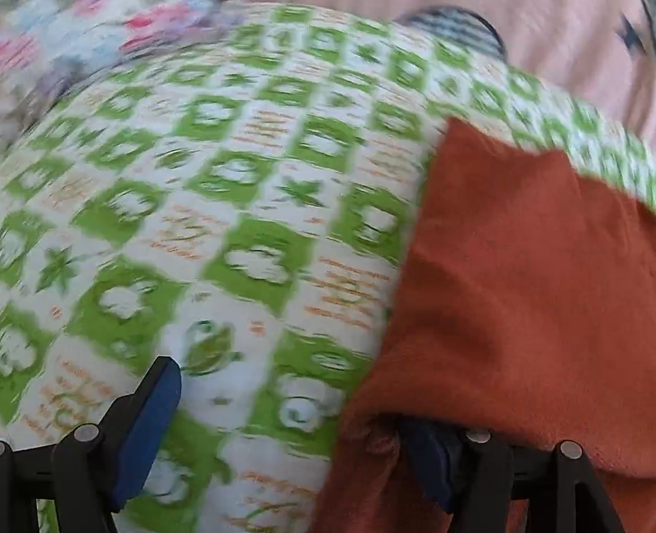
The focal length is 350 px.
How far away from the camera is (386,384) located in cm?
9.9

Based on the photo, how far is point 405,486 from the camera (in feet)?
0.312

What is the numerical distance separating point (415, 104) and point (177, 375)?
255 millimetres

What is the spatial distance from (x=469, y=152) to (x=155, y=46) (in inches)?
11.90

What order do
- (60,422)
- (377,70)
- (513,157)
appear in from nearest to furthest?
(60,422) → (513,157) → (377,70)

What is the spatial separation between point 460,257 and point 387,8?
312mm

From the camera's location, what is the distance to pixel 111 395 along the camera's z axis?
101 millimetres

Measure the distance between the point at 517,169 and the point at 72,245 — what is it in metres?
0.237

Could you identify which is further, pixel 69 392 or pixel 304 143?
pixel 304 143

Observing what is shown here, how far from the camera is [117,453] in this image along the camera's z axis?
6.0 cm

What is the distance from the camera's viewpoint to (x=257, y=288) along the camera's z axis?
0.473 feet

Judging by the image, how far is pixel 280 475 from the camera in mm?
100

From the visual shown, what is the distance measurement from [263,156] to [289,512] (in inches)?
7.04

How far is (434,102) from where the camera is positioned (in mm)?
267

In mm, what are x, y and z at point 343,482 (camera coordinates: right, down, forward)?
(7, 69, 97)

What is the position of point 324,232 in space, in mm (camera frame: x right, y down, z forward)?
(-2, -17, 170)

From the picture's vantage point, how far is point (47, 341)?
0.105 m

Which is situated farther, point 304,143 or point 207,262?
point 304,143

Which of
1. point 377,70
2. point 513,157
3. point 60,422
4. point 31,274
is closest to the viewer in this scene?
point 60,422

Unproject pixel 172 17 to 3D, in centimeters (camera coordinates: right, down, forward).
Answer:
(-14.7, -25.7, 26.6)

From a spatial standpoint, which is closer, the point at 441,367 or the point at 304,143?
the point at 441,367

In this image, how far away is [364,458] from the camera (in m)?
0.100

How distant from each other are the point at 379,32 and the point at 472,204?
227 millimetres
